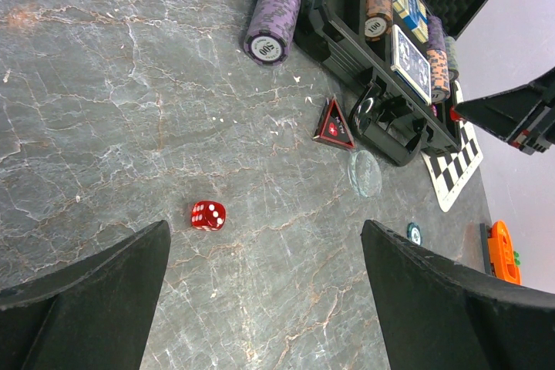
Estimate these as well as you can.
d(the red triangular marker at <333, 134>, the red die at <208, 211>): 18.7 centimeters
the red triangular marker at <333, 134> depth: 35.7 centimeters
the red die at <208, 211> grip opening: 2.3 centimeters
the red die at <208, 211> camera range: 22.3 centimeters
